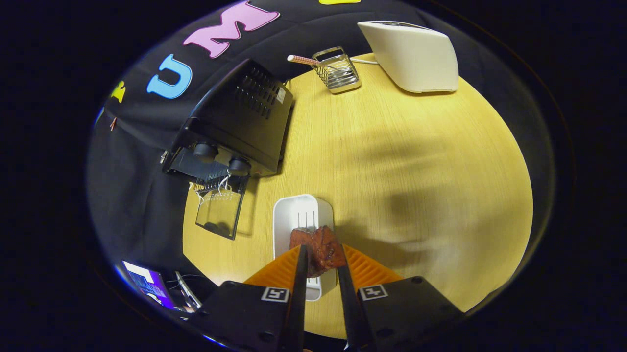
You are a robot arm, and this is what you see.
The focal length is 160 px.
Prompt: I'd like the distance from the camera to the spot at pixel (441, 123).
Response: Approx. 16.3 centimetres.

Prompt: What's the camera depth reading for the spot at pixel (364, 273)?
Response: Approx. 8.8 centimetres.

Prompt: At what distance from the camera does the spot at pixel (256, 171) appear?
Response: Approx. 28.0 centimetres.

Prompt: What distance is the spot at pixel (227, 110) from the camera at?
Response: Approx. 19.1 centimetres.

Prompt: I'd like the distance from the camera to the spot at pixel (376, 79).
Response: Approx. 26.0 centimetres.

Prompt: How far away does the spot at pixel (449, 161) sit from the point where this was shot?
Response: Approx. 14.7 centimetres.

